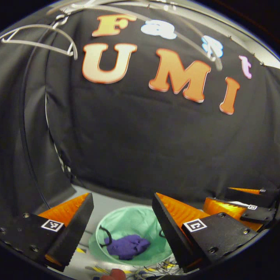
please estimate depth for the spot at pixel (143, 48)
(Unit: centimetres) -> 41.8
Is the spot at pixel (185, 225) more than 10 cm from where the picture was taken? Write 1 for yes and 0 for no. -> 0
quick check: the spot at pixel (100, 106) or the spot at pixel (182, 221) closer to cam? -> spot at pixel (182, 221)
